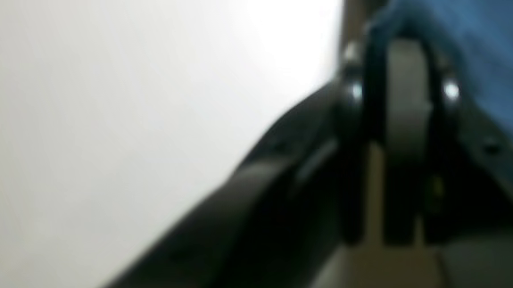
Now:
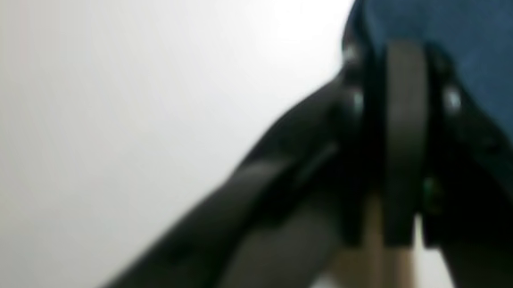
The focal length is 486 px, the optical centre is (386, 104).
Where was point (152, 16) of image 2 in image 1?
out of view
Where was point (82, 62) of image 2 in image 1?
out of view
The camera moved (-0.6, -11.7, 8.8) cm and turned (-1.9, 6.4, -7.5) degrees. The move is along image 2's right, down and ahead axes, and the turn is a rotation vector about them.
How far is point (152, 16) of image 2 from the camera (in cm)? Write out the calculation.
In image 1: out of view, so can't triangulate
Depth ≈ 11.8 cm
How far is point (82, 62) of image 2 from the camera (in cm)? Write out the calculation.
In image 1: out of view, so can't triangulate
Depth ≈ 11.2 cm
